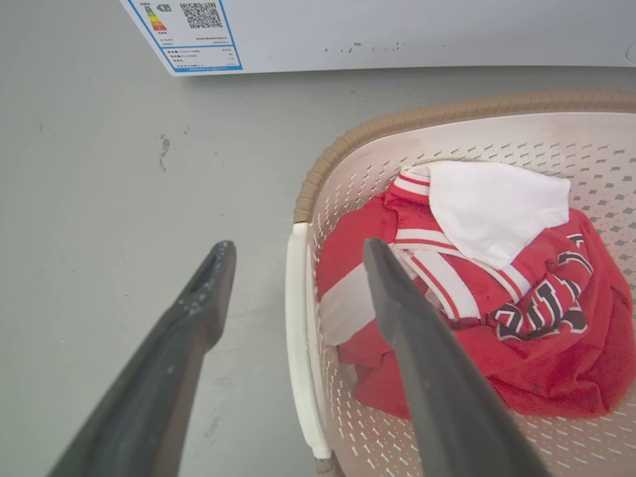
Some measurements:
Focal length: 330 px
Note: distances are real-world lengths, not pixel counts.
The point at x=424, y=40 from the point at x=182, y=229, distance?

32.2 cm

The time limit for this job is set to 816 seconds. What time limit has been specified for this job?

The specified time limit is 816 seconds.

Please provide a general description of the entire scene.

The camera looks down past two dark gripper fingers at a perforated, light-coloured basket holding fabric items. The basket stands on a plain grey floor, and a white object bearing a printed label is visible along the top of the view.

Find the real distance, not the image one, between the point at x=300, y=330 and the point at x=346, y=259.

11.7 cm

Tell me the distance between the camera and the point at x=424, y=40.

30.3 cm

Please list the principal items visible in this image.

The image shows a woven-look basket, red and white fabric items, part of a white appliance-like object with a label, a grey floor and two dark gripper fingers.

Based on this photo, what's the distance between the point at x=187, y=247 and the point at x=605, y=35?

46.9 cm

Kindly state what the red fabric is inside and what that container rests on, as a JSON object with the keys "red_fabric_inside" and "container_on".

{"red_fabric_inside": "basket", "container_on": "grey floor"}

